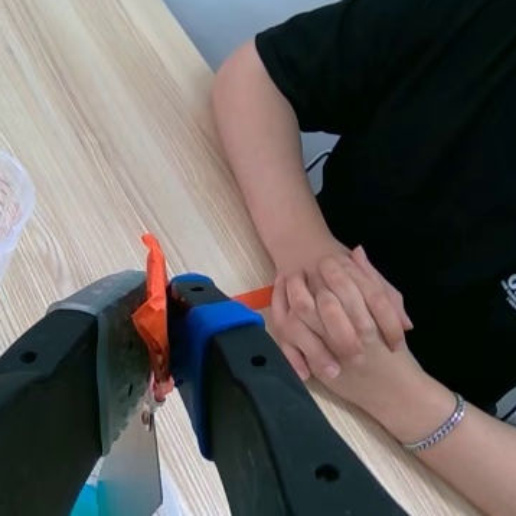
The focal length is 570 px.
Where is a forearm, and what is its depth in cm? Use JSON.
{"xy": [255, 120], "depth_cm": 60.3}
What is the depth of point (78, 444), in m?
0.10
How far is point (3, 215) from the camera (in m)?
0.41
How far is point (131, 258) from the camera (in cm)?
49.7
